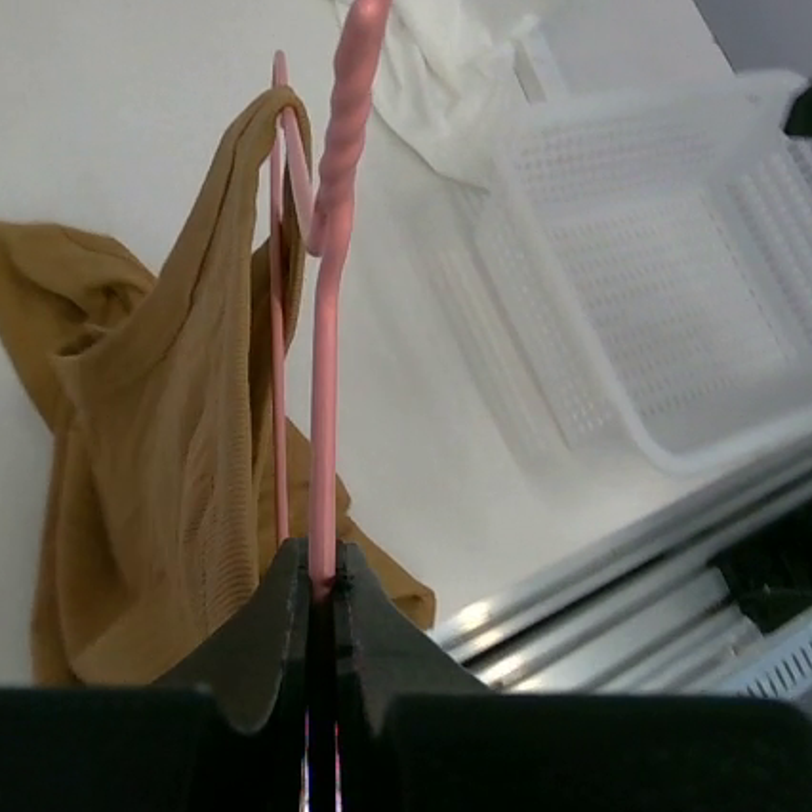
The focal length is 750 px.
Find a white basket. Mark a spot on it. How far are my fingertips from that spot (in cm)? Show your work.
Where the fingertips would meet: at (328, 549), depth: about 14.9 cm
White basket: at (710, 279), depth: about 64.2 cm
Ahead = object depth - fingertip depth = 64.2 - 14.9 = 49.3 cm
Right of the fingertips: about 32.5 cm
Down from the fingertips: about -17.1 cm
Distance = sqrt(ahead^2 + right^2 + down^2) = sqrt(49.3^2 + 32.5^2 + (-17.1)^2) = 61.5 cm
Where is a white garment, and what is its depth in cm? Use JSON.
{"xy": [446, 88], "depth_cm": 59.6}
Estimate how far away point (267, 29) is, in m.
0.564
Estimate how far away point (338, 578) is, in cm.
11.3
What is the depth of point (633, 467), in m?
0.560
